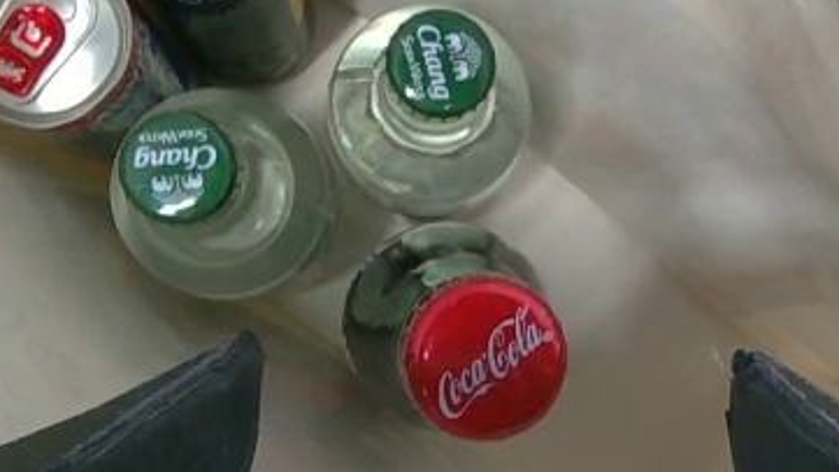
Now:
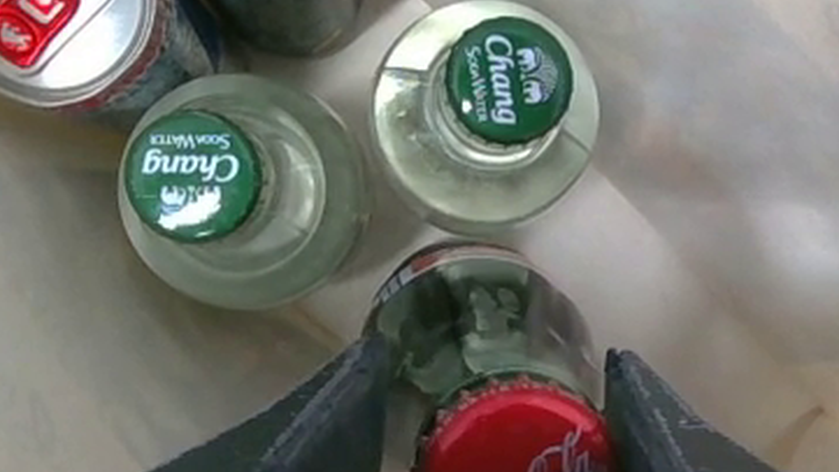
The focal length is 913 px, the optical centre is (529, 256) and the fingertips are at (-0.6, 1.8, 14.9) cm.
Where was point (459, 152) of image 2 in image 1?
[407, 136]
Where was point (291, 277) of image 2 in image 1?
[267, 266]
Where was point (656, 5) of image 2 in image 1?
out of view
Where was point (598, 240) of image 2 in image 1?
[554, 225]
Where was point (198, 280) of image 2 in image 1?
[185, 272]
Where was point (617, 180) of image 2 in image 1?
[560, 165]
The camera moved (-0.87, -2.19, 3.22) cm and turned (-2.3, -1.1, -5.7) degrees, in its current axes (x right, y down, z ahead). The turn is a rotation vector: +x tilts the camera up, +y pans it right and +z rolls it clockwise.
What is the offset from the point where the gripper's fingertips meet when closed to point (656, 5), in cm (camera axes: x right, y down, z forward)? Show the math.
In image 1: out of view, so can't triangulate
Depth ≈ 24.6 cm
Right of the camera = (x - centre x) * depth / focal length = (656 - 529) * 24.6 / 913 = 3.4 cm
Down from the camera = (y - centre y) * depth / focal length = (5 - 256) * 24.6 / 913 = -6.8 cm
From the fingertips = (right, down, depth) - fingertips = (3.4, -6.8, 24.6) - (-0.6, 1.8, 14.9) = (4.0, -8.6, 9.7) cm
Between the fingers? no
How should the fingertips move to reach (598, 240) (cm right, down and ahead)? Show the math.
In image 1: (554, 225)
Lens distortion: small
Without the rotation = (554, 225) rotated by (2.3, 1.1, 5.7) degrees = (576, 192)
Disparity in y = 192 - 240 = -48 px
Pixels from centre = 192 - 256 = -64 px
Depth = (focal length * move down - pixels from centre * move ahead) / disparity = (913 * (-2.19) - (-64) * 3.22) / (-48) = (-1999.47 - (-206.08)) / (-48) = -1793.39 / (-48) = 37.4 cm
Right of the camera = (x - centre x) * depth / focal length = (598 - 529) * 37.4 / 913 = 2.8 cm
Down from the camera = (y - centre y) * depth / focal length = (240 - 256) * 37.4 / 913 = -0.7 cm
From the fingertips = (right, down, depth) - fingertips = (2.8, -0.7, 37.4) - (-0.6, 1.8, 14.9) = (3.4, -2.5, 22.5) cm
Between the fingers? no
